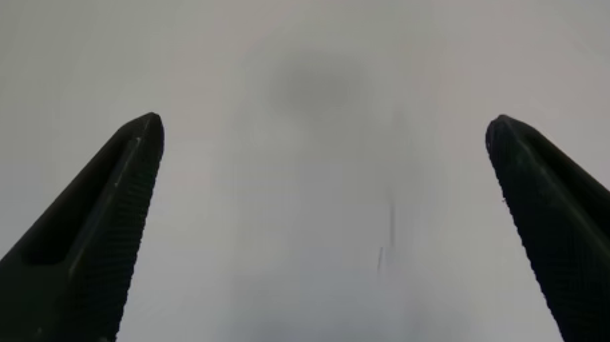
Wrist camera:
Q: What's the camera's distance to pixel column 273, row 207?
[A] 0.442 metres
[B] 0.299 metres
[C] 0.137 metres
[D] 0.203 metres
A: [B]
Q: How far does pixel column 447, row 163 lie from the point of view of this shot?
[A] 0.208 metres
[B] 0.512 metres
[C] 0.326 metres
[D] 0.133 metres
A: [C]
Q: Give me the depth of pixel column 187, row 75.
[A] 0.314 metres
[B] 0.068 metres
[C] 0.188 metres
[D] 0.113 metres
A: [A]
Q: Find the depth of pixel column 426, row 303.
[A] 0.298 metres
[B] 1.174 metres
[C] 2.329 metres
[D] 0.592 metres
A: [A]
Q: Range to pixel column 256, row 310?
[A] 0.110 metres
[B] 0.175 metres
[C] 0.281 metres
A: [C]
Q: How much distance separates the camera from pixel column 420, row 246?
[A] 0.557 metres
[B] 0.308 metres
A: [B]
Q: depth of pixel column 487, row 178
[A] 0.617 metres
[B] 0.175 metres
[C] 0.329 metres
A: [C]
Q: Between pixel column 420, row 246 and pixel column 487, row 178, how far is it?
[A] 0.076 metres
[B] 0.039 metres
A: [A]
